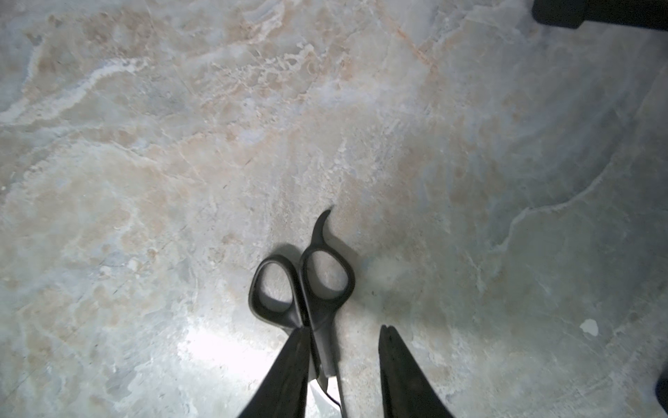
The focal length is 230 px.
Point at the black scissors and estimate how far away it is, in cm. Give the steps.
Position in the image: (311, 311)
Endpoints: (249, 303), (335, 312)
Span in the image = sqrt((335 - 249)^2 + (312 - 303)^2) = 86 px
Real span: about 4.6 cm
Depth = focal length * real span / span in the image = 230 * 4.6 / 86 = 12.3 cm
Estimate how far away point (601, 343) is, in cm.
11.7
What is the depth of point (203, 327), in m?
0.127
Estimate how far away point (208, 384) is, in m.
0.127
